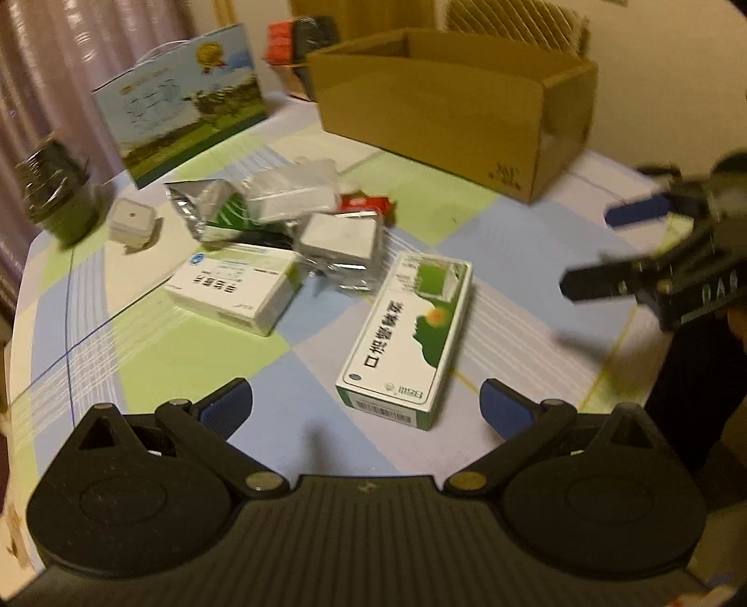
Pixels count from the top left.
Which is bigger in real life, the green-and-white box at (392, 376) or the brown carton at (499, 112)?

the brown carton

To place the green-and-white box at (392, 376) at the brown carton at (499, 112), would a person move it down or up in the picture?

up

